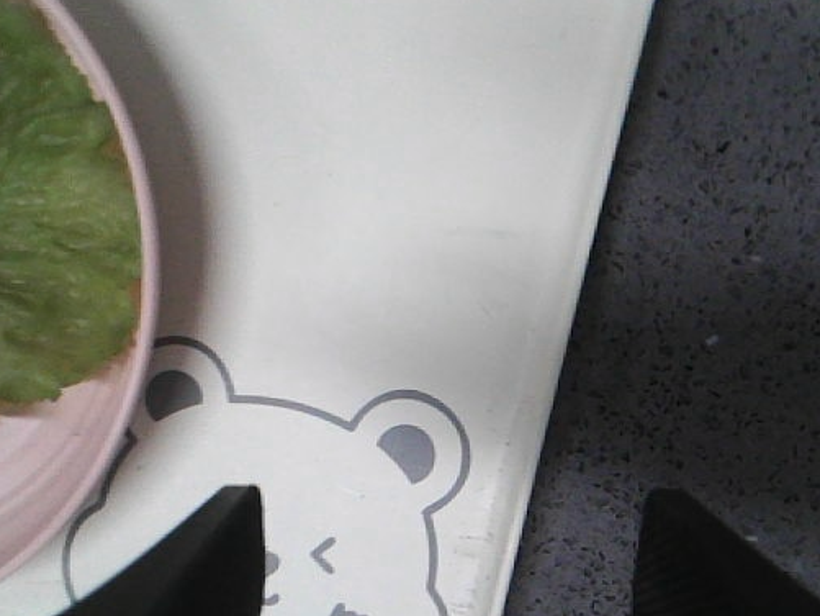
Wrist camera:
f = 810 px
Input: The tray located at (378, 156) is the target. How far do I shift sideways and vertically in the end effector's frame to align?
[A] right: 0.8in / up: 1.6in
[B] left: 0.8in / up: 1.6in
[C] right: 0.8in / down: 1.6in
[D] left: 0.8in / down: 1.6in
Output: B
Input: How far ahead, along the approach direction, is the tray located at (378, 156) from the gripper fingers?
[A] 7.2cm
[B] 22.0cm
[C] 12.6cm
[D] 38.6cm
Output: C
